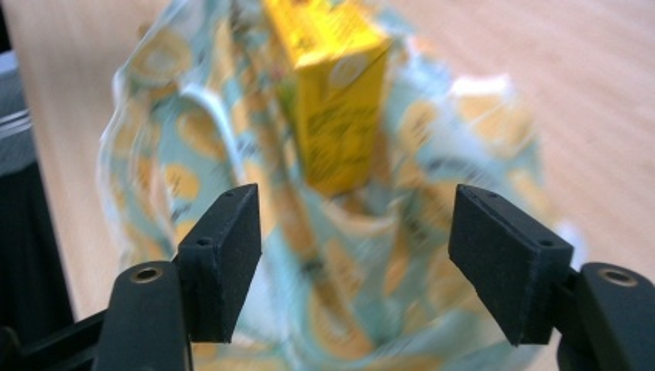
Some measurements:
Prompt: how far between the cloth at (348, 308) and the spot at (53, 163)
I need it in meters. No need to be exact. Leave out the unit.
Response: 0.23

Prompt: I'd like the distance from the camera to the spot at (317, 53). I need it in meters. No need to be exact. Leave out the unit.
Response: 0.14

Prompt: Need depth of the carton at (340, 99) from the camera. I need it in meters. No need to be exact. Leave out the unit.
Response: 0.16

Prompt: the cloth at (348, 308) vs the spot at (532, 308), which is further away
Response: cloth at (348, 308)

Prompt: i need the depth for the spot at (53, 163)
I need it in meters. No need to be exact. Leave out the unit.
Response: 0.24

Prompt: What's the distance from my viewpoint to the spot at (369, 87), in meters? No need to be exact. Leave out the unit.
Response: 0.16

